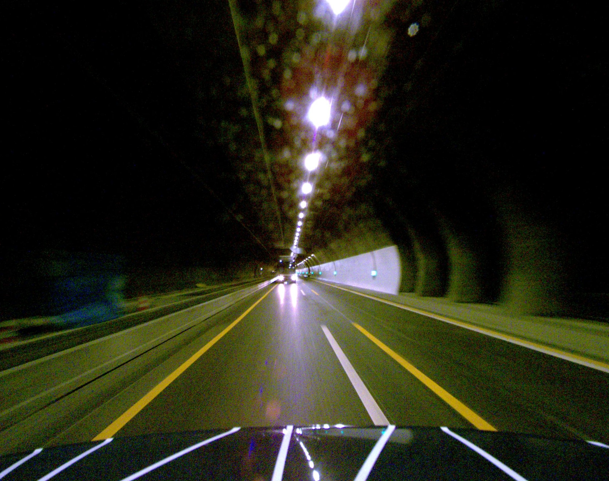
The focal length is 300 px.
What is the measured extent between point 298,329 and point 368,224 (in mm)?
13410

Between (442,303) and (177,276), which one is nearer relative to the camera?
(442,303)

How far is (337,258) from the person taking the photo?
131ft

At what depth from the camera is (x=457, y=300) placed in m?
11.8

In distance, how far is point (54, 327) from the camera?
25.4 feet

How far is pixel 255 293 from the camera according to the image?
2332cm

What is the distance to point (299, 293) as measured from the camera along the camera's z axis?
22568 mm

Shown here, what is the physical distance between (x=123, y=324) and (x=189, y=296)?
12191 millimetres

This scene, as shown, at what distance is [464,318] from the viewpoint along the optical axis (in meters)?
9.43

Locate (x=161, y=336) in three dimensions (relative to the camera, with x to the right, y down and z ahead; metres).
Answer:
(-3.23, 2.13, 6.42)

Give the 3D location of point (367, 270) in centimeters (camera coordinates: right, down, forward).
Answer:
(534, 257, 2590)

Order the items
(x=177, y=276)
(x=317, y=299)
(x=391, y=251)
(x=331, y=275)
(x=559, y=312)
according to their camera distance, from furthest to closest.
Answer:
(x=331, y=275)
(x=177, y=276)
(x=391, y=251)
(x=317, y=299)
(x=559, y=312)

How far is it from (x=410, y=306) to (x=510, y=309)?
13.4 feet

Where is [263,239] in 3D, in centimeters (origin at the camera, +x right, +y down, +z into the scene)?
(-779, -12, 5562)

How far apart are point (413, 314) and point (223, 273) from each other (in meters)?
38.3

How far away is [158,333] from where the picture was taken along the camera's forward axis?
635 cm

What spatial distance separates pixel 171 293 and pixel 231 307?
459 inches

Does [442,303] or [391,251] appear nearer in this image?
[442,303]

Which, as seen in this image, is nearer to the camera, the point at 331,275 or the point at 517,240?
the point at 517,240

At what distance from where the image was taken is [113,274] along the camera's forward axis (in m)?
10.6

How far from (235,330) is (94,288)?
518 cm

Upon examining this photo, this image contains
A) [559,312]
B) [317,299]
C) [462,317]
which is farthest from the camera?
[317,299]

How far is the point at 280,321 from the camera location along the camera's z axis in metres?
10.0
